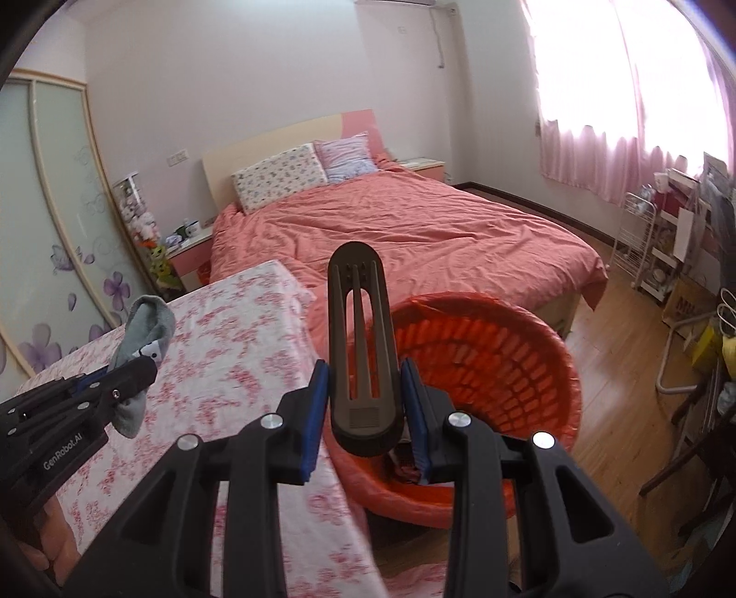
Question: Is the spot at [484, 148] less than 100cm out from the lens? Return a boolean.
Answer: false

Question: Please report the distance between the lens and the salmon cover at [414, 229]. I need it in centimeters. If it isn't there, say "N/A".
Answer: 113.3cm

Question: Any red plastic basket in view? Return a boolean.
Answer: true

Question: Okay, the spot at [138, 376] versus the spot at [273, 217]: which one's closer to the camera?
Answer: the spot at [138, 376]

